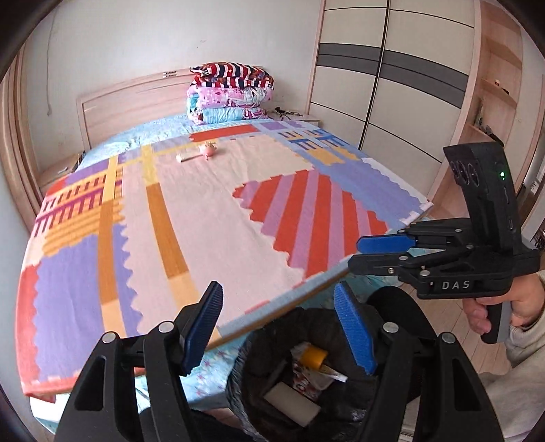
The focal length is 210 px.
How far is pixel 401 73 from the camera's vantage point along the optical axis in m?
1.225

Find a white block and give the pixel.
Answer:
(291,403)

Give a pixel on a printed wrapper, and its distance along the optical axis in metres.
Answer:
(308,379), 0.330 metres

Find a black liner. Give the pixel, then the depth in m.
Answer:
(244, 386), 0.209 m

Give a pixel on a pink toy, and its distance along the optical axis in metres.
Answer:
(208, 150), 0.389 metres

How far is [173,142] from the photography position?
451 millimetres

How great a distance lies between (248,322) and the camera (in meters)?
0.173

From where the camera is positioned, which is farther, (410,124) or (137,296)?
(410,124)

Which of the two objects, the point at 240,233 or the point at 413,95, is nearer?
the point at 240,233

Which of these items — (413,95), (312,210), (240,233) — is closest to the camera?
(240,233)

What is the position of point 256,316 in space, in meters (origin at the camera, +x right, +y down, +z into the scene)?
(-0.015, 0.086, 0.179)

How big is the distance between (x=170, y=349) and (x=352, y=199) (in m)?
0.337

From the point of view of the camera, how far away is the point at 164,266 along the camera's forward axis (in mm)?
210

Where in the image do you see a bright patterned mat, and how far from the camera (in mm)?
[204,221], 267 mm

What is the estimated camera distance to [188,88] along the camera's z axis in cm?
154.4

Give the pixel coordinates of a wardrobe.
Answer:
(394, 83)

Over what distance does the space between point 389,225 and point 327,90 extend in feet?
7.377

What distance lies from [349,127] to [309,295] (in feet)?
7.054

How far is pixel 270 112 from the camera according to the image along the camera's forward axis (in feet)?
6.523

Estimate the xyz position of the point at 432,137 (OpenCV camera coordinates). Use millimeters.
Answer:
(1267, -694, 1238)

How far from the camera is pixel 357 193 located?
355 mm

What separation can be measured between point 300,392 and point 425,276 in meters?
0.370

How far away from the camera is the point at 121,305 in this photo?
16.5 cm
